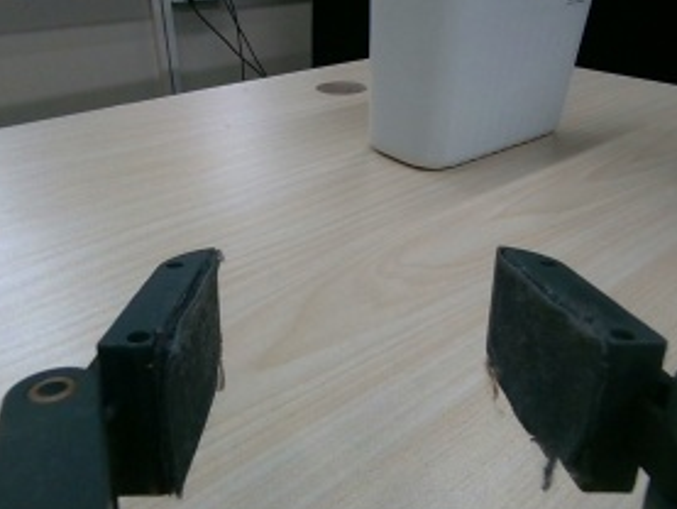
<question>Give me the range from the camera to the spot at pixel (416, 138). In meters, please. No need to be exact. Answer in a sentence.</question>
<answer>The distance between the lens and the spot at pixel (416, 138) is 0.32 metres.</answer>
<question>Compute the norm of the vector from the spot at pixel (397, 287) to the spot at pixel (468, 111). In meters, please. No need to be exact. Answer in a sentence.</question>
<answer>The actual distance between the spot at pixel (397, 287) and the spot at pixel (468, 111) is close to 0.14 metres.</answer>
<question>i need the depth for the spot at pixel (468, 111)
In meters, please. No need to be exact. Answer in a sentence.</question>
<answer>The image puts the spot at pixel (468, 111) at a depth of 0.32 metres.</answer>
<question>Is the camera closer to the spot at pixel (40, 30) than to the spot at pixel (516, 59)? Write 1 for yes and 0 for no.</question>
<answer>0</answer>
<question>Find the distance between the spot at pixel (516, 59) and the spot at pixel (424, 37). In meters, please. No need to be exact. Answer in a sentence.</question>
<answer>Taking depth into account, the spot at pixel (516, 59) and the spot at pixel (424, 37) are 0.07 metres apart.</answer>
